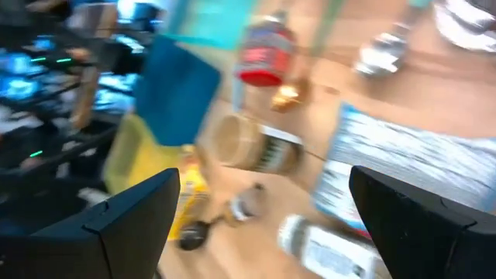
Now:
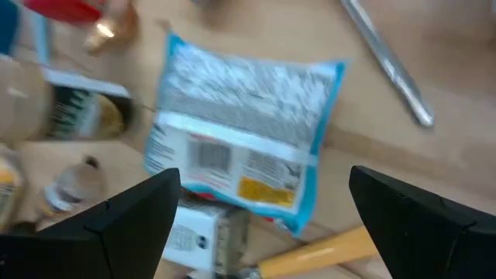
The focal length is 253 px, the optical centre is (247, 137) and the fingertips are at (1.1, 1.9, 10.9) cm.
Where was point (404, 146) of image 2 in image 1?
out of view
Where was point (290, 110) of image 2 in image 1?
[458, 177]
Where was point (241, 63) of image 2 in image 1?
[408, 132]
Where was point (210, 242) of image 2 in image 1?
[367, 272]
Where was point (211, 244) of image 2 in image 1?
[367, 275]
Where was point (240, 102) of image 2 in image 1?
[407, 163]
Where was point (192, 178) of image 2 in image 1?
[355, 216]
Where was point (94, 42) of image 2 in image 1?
[277, 101]
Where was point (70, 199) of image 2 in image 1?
[244, 212]
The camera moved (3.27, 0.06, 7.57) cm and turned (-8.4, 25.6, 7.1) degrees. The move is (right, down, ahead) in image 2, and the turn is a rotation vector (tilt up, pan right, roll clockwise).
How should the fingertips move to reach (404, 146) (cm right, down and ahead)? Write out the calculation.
Match in image 1: out of view, so can't triangulate
Depth by eye ≈ 16.5 cm
Right of the camera ≈ 10.4 cm
Down from the camera ≈ 0.5 cm
Offset = (right, down, depth) - fingertips = (10.4, 0.5, 16.5) - (1.1, 1.9, 10.9) = (9.3, -1.4, 5.6) cm
Would closing now pinch that exact spot? no
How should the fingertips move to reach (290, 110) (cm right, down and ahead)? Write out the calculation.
Match in image 1: (458, 177)
Lens distortion: small, but there's too little parallax to triangulate reliably
Depth by eye ≈ 15.3 cm
Right of the camera = (x - centre x) × depth / focal length = (290 - 247) × 15.3 / 253 = 2.6 cm
Down from the camera = (y - centre y) × depth / focal length = (110 - 137) × 15.3 / 253 = -1.6 cm
Offset = (right, down, depth) - fingertips = (2.6, -1.6, 15.3) - (1.1, 1.9, 10.9) = (1.5, -3.5, 4.4) cm
Would closing now pinch that exact spot? no
